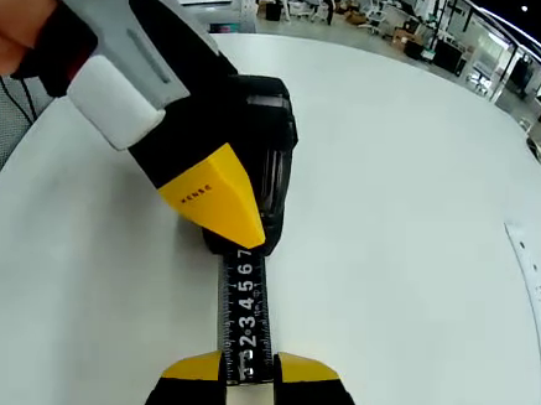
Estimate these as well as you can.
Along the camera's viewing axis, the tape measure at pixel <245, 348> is 11.4 cm out.
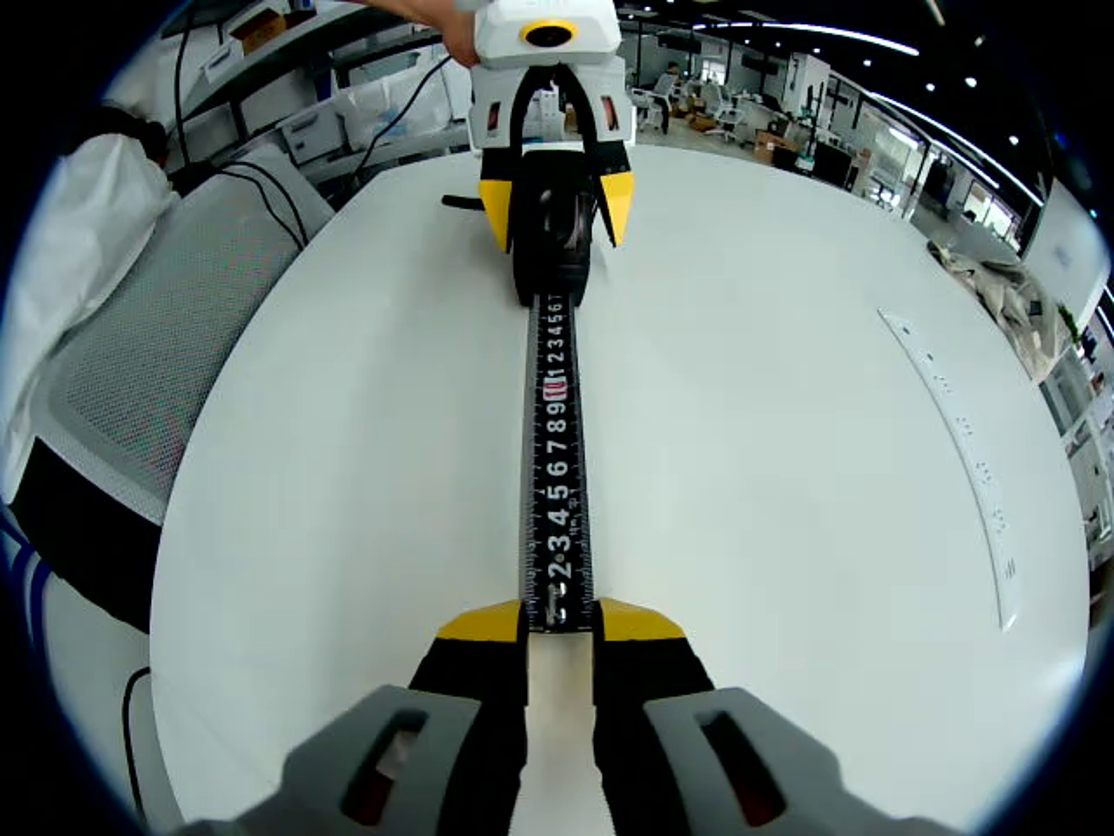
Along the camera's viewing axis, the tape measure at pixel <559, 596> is 11.4 cm out.
